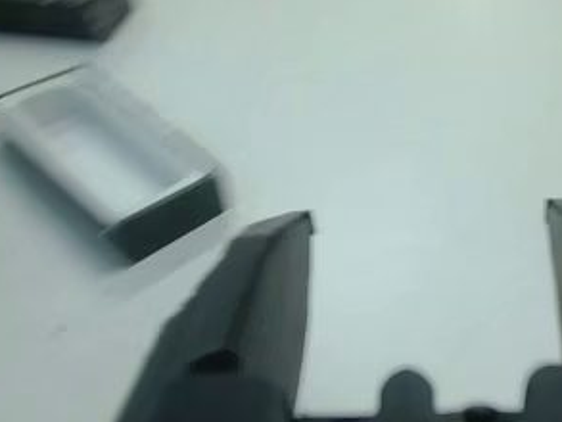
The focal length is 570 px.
The segment joining pixel (144, 342) and the box located at (110, 165) has a length of 97 millimeters.
Pixel (6, 229) and pixel (22, 142) are 36 millimeters apart.
In this photo, of the box located at (110, 165) and pixel (8, 77), the one closer to the camera is the box located at (110, 165).
